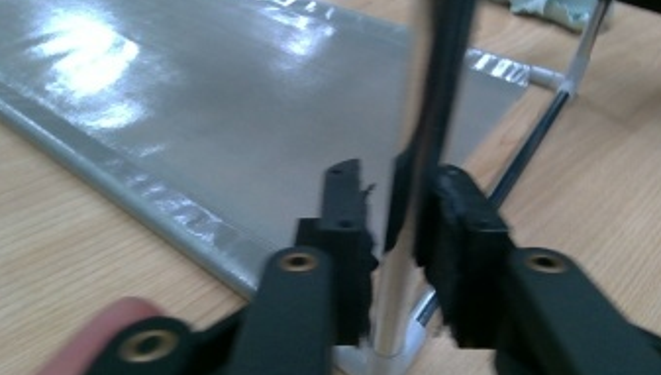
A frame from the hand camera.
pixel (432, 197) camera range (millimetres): 91
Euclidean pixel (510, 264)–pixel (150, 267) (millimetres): 151
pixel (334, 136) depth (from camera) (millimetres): 251
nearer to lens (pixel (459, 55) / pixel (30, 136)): pixel (459, 55)
